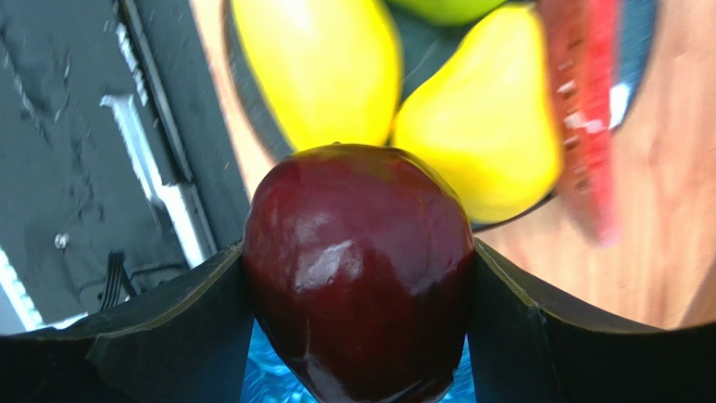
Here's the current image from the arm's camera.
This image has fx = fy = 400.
What's the straight distance from the spot at pixel 189,132 over to the spot at pixel 458,95 in cm? Answer: 15.6cm
Could you check which is nearer to the camera, the spot at pixel 458,95 or the spot at pixel 420,320? Answer: The spot at pixel 420,320
Determine whether the spot at pixel 152,340 is located at a distance greater than 11cm from the camera. Answer yes or no. Answer: No
From the spot at pixel 521,194, how far is the spot at pixel 152,340 in cm? Answer: 15.0cm
How far is the spot at pixel 695,128 from me, looking through this camera in cm? Answer: 23.7cm
